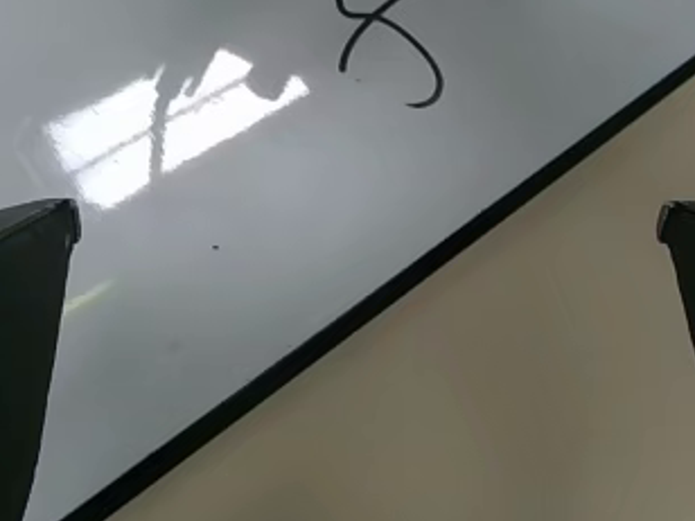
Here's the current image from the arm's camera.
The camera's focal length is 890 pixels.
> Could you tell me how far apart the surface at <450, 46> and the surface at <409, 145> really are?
Somewhere around 3.0 centimetres.
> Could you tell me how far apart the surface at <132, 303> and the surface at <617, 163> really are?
Somewhere around 13.1 centimetres.
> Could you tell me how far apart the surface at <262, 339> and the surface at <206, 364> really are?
Somewhere around 1.3 centimetres.
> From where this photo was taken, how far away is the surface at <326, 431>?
Looks like 18.7 centimetres.
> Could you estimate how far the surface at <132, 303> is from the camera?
Approximately 17.5 centimetres.
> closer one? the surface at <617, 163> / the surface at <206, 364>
Going with the surface at <206, 364>.
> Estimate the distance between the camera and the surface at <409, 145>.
It's 20.6 centimetres away.
